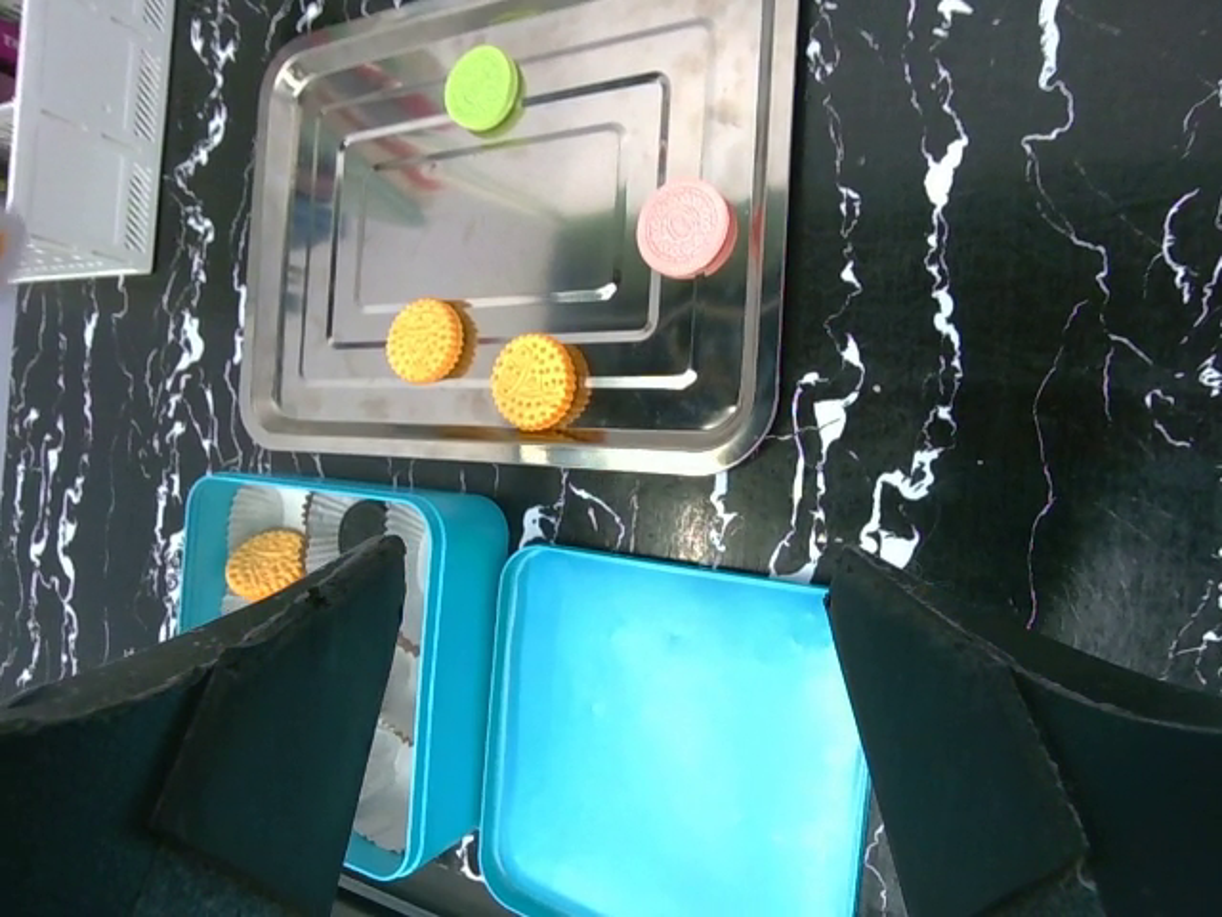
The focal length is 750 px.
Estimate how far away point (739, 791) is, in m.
0.333
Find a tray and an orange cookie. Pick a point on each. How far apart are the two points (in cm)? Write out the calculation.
Tray: pixel (388, 209), depth ≈ 43.9 cm
Orange cookie: pixel (426, 333), depth ≈ 40.7 cm
Gap across the image ≈ 8.5 cm
Depth gap = 43.9 - 40.7 = 3.2 cm
Total distance = sqrt(gap across the image^2 + depth gap^2) = sqrt(8.5^2 + 3.2^2) = 9.1 cm
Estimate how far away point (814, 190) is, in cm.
32.9
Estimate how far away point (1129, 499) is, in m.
0.274
